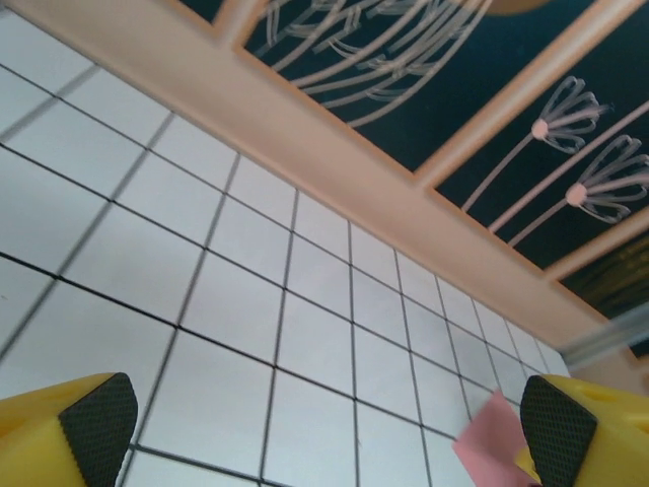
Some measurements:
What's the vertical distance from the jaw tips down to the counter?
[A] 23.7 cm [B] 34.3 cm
A
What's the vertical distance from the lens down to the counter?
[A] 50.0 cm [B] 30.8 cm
B
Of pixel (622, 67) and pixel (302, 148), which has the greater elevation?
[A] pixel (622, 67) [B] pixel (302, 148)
A
